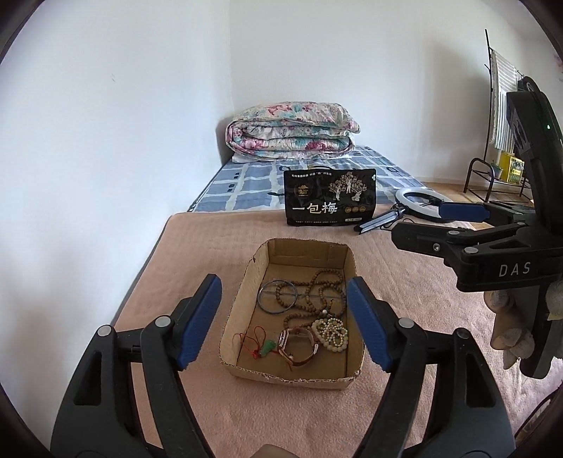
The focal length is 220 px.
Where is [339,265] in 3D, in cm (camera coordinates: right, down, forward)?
(11.3, 8.4, 41.1)

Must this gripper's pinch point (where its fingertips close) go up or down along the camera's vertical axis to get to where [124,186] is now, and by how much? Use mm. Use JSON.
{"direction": "up", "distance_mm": 114}

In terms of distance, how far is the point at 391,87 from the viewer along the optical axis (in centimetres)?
132.1

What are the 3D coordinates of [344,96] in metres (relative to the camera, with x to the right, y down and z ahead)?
(0.468, -0.947, 1.387)

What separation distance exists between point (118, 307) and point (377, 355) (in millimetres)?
470

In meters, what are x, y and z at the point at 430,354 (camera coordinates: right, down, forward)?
(0.061, 0.054, 0.060)

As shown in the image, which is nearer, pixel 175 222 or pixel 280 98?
pixel 175 222

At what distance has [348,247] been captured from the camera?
38.8 centimetres

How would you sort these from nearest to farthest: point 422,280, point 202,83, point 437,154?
point 422,280 < point 202,83 < point 437,154

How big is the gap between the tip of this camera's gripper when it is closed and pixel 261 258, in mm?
276

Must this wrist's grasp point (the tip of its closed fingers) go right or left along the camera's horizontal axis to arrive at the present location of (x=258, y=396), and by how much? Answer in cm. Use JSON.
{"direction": "left", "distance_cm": 3.1}

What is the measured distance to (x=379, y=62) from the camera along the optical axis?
122.0cm

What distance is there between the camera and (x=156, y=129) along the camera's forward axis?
496 mm

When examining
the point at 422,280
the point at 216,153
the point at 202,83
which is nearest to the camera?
the point at 422,280

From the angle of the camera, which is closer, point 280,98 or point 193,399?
point 193,399

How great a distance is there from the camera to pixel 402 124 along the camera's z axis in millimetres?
1478

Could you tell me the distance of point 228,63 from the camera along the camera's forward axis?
118.7 centimetres

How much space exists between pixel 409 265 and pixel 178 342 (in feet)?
1.543

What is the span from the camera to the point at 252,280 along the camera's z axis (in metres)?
0.355

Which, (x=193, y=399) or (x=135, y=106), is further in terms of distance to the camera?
(x=135, y=106)

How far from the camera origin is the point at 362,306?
0.097 m

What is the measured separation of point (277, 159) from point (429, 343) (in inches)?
45.67

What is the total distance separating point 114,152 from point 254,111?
0.836 m

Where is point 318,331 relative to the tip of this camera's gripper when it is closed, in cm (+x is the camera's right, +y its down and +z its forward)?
(5.4, 12.6, 16.0)

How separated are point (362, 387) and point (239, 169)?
1054mm

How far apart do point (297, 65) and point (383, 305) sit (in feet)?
5.452

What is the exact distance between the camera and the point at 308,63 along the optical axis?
126.0 centimetres
